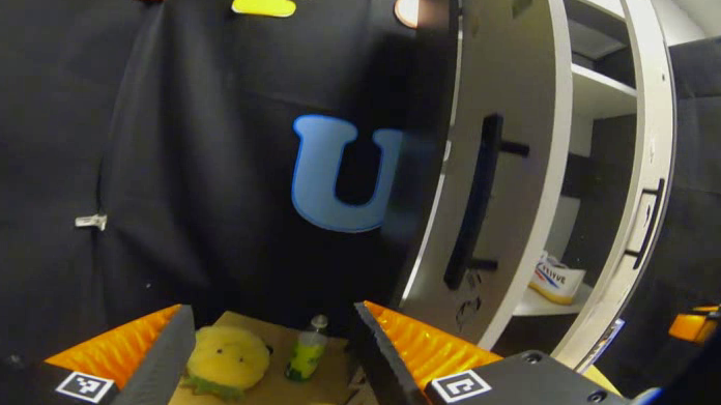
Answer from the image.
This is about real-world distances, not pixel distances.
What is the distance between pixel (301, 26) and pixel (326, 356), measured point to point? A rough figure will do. ~943 millimetres
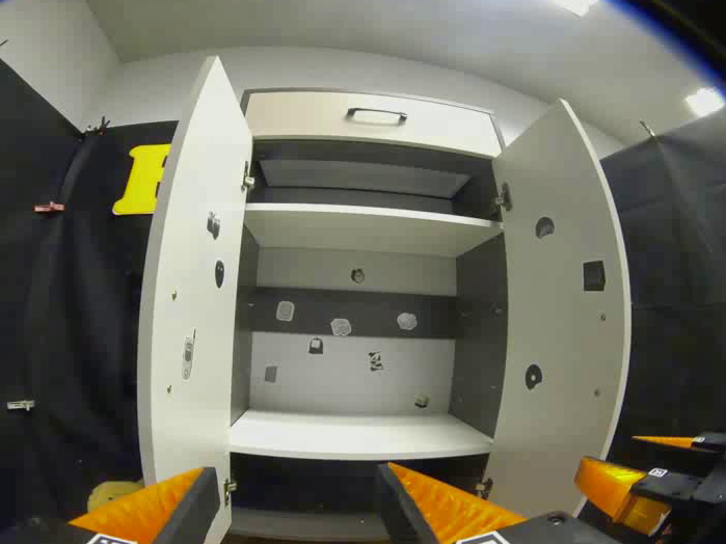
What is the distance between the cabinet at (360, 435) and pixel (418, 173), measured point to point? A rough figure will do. ~645 millimetres
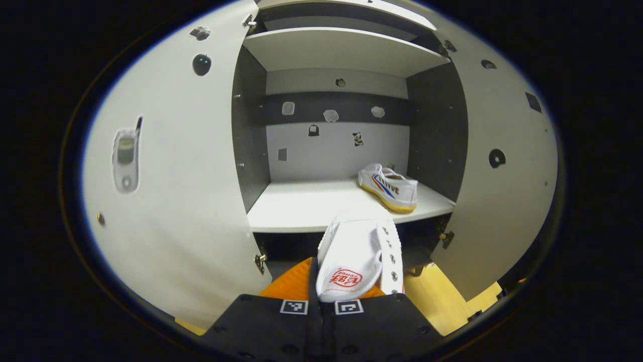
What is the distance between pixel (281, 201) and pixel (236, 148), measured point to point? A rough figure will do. ~177 millimetres
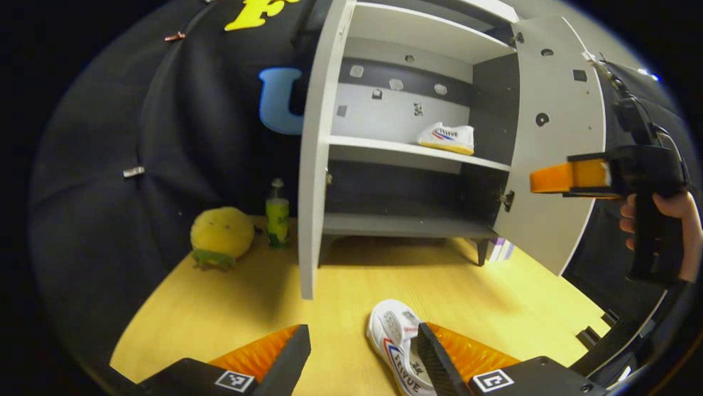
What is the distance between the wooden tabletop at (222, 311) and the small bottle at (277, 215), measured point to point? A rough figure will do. ~287 millimetres
